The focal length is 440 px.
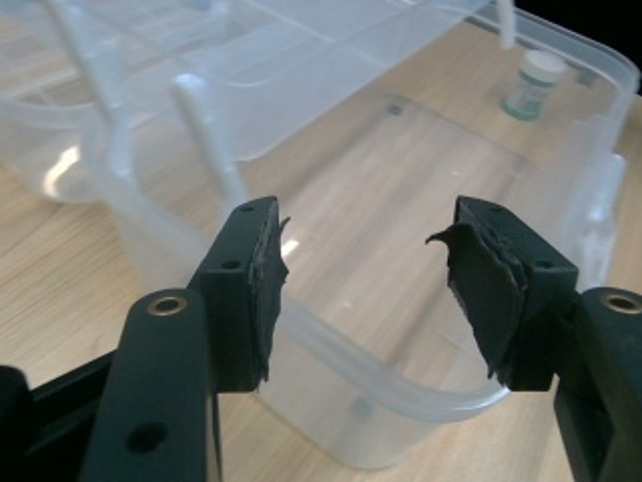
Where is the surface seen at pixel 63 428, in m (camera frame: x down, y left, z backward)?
(0.027, 0.037, -0.063)

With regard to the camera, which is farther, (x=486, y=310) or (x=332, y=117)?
(x=332, y=117)

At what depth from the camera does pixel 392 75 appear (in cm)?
44.4

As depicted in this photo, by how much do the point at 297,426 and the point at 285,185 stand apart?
17.0cm

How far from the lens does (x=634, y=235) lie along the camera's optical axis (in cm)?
33.9

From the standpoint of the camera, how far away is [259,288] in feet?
0.281

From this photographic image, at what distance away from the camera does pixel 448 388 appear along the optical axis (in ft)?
0.773

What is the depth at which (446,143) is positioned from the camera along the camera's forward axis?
1.249ft

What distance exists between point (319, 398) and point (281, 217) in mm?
145

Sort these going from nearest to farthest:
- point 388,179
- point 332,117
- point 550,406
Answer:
point 550,406 → point 388,179 → point 332,117

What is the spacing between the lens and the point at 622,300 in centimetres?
7.2

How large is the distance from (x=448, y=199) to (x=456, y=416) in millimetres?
234

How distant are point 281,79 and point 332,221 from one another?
0.163 metres

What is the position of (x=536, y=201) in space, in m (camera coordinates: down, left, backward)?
(-0.032, -0.177, -0.349)

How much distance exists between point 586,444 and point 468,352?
0.634ft

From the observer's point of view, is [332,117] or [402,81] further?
[402,81]

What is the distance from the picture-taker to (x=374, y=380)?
128 mm

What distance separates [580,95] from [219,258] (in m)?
0.539

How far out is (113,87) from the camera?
0.519 ft

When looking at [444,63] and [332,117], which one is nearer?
[332,117]

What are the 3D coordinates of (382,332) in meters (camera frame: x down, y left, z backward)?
(0.053, -0.036, -0.252)

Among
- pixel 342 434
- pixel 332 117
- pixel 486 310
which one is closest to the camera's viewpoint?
pixel 486 310

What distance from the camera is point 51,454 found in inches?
2.40
